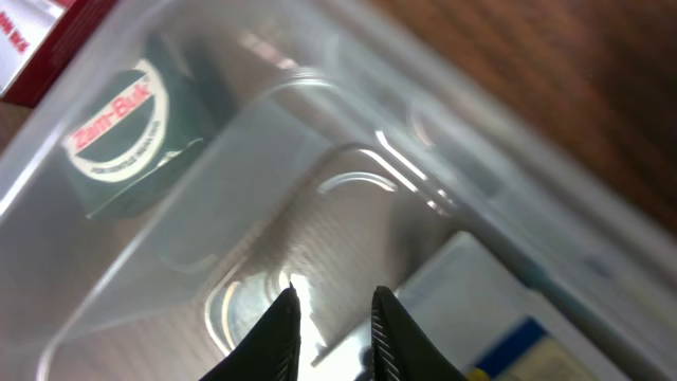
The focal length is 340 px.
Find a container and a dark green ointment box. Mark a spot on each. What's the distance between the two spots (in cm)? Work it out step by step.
Container: at (367, 170), depth ≈ 14.0 cm
Dark green ointment box: at (144, 131), depth ≈ 13.6 cm
Offset in the image plane ≈ 9.0 cm
Depth offset = 14.0 − 13.6 = 0.4 cm
Straight-line distance = √(offset in the image plane² + depth offset²) = √(9.0² + 0.4²) = 9.0 cm
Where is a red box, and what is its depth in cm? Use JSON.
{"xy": [48, 26], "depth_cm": 14.8}
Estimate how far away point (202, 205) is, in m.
0.159
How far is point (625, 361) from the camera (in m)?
0.115
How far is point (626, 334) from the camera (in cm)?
11.5
